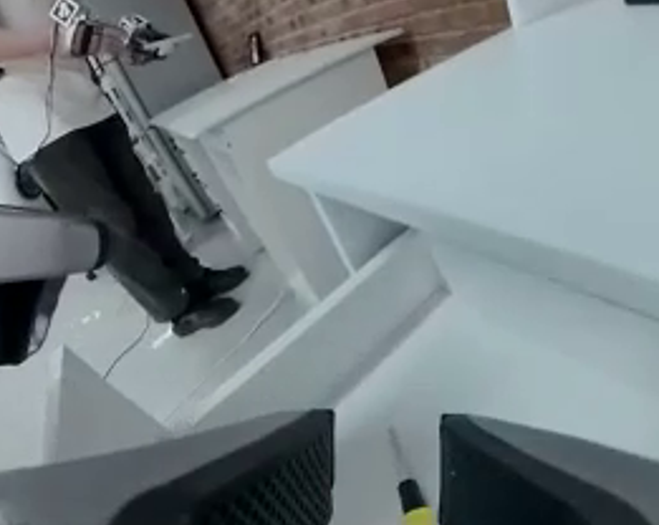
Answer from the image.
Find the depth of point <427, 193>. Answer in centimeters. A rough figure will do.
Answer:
16
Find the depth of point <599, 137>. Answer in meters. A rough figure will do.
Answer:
0.14
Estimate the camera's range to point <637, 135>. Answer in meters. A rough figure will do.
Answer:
0.13
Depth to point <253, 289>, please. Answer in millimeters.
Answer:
1614
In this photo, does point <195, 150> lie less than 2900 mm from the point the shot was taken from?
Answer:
yes
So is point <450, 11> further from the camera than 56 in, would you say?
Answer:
no
